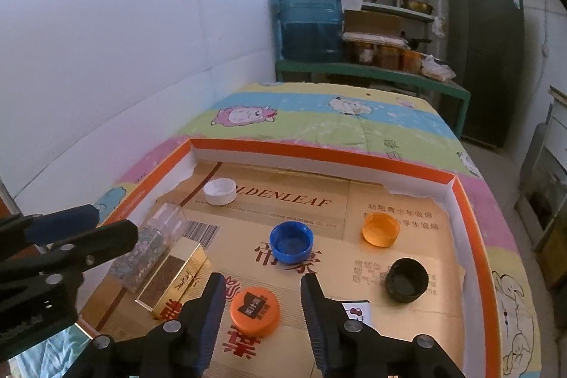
[request] With y pointing up, when moving the mouse from the orange lid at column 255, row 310 to the white cap at column 220, row 190, is the vertical offset negative or positive?
[reply] Positive
[request] With y growing downward, would a filter keeping objects whose y is smaller than the y of the orange lid keep the white cap at column 220, row 190?
[reply] Yes
[request] Which way should the camera turn, right or left, for the gold box at column 174, row 274 to leave the frame before whatever is at the centre of the current view does?
[reply] Right
[request] If this photo were mirrored side-to-side, on which side of centre would the gold box at column 174, row 274 be: left or right?
[reply] Right
